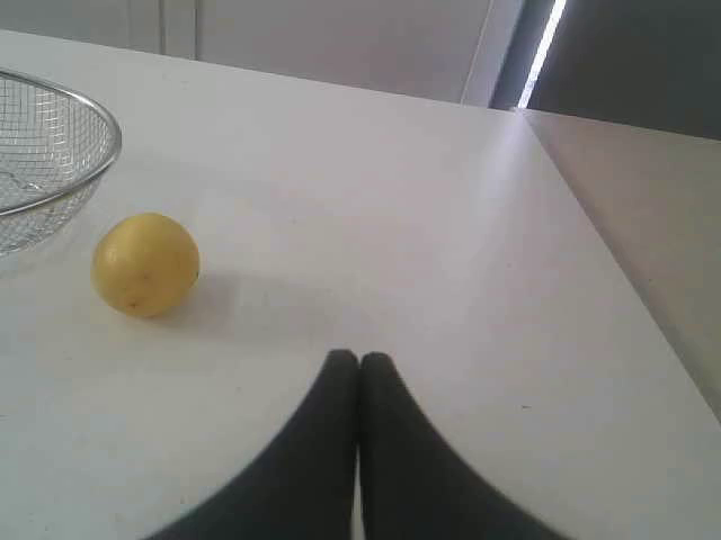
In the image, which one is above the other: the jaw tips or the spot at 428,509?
The jaw tips.

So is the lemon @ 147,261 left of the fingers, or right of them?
Left.

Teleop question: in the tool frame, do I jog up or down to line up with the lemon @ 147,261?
Down.

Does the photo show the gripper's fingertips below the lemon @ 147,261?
Yes.

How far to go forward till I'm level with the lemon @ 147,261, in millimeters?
189 mm.

